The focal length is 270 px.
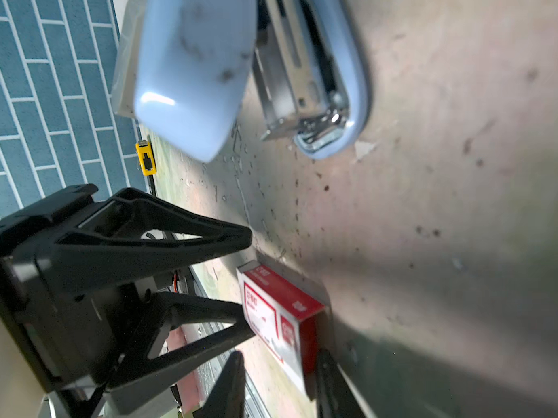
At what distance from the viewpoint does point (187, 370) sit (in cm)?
13.0

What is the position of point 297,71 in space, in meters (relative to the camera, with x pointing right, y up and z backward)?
(0.004, 0.029, -0.062)

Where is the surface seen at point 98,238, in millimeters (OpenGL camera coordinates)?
(-68, -10, -101)

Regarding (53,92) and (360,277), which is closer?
(360,277)

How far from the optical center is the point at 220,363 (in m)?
0.303

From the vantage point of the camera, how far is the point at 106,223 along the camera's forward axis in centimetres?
11.8

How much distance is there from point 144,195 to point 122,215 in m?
0.015

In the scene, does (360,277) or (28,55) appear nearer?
(360,277)

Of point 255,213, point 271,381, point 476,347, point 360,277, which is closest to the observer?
point 476,347

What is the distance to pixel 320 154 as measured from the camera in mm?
75

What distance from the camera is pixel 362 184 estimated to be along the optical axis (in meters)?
0.071

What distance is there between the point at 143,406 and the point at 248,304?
0.066 metres

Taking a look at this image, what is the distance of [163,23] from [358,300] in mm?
79

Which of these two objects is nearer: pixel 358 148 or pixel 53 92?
pixel 358 148

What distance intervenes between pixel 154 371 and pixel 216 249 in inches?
2.41

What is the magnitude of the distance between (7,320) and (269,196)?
3.94 inches

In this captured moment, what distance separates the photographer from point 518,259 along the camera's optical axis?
45 mm

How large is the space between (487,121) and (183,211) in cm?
12.0

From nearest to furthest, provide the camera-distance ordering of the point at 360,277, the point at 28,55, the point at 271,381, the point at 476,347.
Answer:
the point at 476,347 < the point at 360,277 < the point at 271,381 < the point at 28,55

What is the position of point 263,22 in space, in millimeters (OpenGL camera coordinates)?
(-4, 41, -64)

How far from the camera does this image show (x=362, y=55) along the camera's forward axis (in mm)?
63

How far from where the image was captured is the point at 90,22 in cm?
54.0

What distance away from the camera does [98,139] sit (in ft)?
1.978
